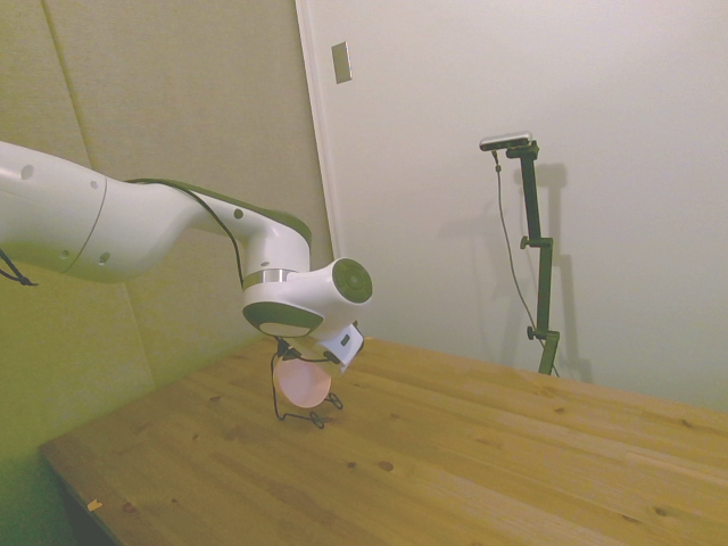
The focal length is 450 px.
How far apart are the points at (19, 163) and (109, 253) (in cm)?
10.3
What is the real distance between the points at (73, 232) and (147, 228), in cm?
6.6
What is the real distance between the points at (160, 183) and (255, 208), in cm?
13.5
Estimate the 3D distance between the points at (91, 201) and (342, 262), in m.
0.306
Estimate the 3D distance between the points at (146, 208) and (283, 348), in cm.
43.9
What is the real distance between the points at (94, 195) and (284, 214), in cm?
26.5
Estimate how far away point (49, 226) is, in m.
0.401
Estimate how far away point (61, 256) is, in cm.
42.1
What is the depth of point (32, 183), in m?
0.390
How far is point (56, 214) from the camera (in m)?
0.401
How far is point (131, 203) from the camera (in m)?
0.453
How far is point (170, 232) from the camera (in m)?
0.488
